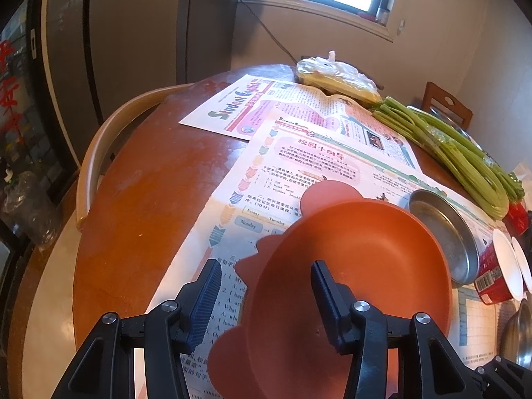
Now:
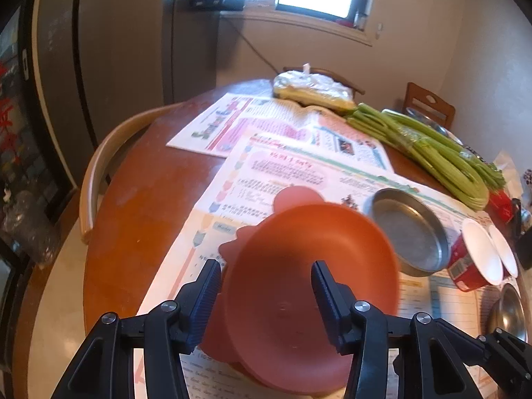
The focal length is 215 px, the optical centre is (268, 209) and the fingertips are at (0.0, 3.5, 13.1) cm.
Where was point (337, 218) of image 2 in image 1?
[380, 218]
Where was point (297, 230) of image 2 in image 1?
[335, 230]
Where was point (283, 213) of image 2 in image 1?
[321, 211]
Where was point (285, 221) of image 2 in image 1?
[322, 219]
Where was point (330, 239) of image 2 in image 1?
[371, 242]
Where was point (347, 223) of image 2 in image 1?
[392, 224]
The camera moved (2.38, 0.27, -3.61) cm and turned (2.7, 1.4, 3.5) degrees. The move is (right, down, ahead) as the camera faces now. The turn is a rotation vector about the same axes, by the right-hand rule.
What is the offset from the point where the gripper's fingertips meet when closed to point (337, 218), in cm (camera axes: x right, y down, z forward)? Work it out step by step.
Match in image 1: (380, 218)
Lens distortion: too large to triangulate
Depth by eye ≈ 17.9 cm
Right of the camera ≈ 6.0 cm
Down from the camera ≈ 0.8 cm
From the fingertips = (right, down, depth) - fingertips = (6.0, 0.8, 17.9) - (0.0, 3.5, 13.1) = (6.0, -2.7, 4.8) cm
Is that point where the fingertips would close? no
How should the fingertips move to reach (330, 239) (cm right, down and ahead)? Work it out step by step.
Match in image 1: (371, 242)
Lens distortion: too large to triangulate
Depth by eye ≈ 18.0 cm
Right of the camera ≈ 5.4 cm
Down from the camera ≈ 2.7 cm
From the fingertips = (right, down, depth) - fingertips = (5.4, 2.7, 18.0) - (0.0, 3.5, 13.1) = (5.4, -0.8, 4.9) cm
Is that point where the fingertips would close? no
